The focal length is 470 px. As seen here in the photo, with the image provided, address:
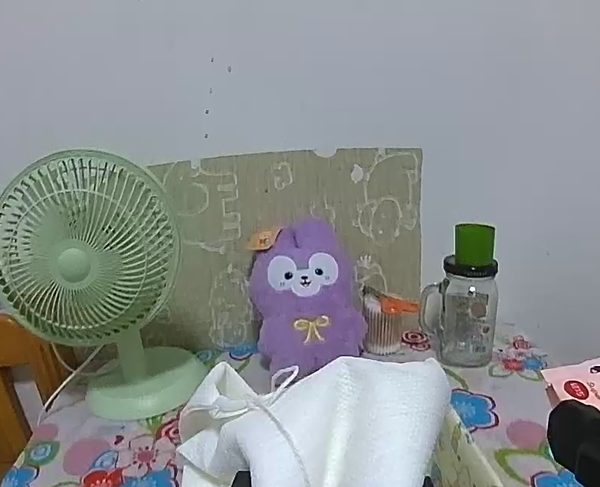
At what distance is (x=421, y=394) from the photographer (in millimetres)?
111

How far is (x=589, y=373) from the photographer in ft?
0.411

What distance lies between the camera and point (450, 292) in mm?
583

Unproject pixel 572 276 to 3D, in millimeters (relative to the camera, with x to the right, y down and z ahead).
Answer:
(472, 35, 726)

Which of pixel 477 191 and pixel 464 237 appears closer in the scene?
pixel 464 237

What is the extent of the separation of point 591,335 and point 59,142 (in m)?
0.957

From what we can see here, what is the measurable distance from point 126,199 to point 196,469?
36.7 centimetres

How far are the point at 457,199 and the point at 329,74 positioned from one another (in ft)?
0.866

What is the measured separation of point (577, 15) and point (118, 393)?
2.955 feet

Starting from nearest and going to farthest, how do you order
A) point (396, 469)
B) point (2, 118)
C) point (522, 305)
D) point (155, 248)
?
point (396, 469) < point (155, 248) < point (2, 118) < point (522, 305)

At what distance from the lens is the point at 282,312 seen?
0.586m

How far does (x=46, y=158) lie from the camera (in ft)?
1.372

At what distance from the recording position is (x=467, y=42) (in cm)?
63.6

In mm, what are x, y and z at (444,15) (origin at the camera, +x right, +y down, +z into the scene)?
(202, -353, 625)

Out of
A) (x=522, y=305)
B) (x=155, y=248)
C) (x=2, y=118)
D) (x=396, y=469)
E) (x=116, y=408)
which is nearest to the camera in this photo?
(x=396, y=469)

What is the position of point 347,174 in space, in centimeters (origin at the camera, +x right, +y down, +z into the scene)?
(6.6, -10.0, 67.3)

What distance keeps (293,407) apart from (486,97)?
670 mm

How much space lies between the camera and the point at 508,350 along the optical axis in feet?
2.050

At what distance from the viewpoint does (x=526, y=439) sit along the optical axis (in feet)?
1.388

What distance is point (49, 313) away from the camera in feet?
1.472

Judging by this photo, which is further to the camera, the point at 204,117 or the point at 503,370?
the point at 204,117

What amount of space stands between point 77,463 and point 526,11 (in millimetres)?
875

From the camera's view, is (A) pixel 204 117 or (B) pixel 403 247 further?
(B) pixel 403 247
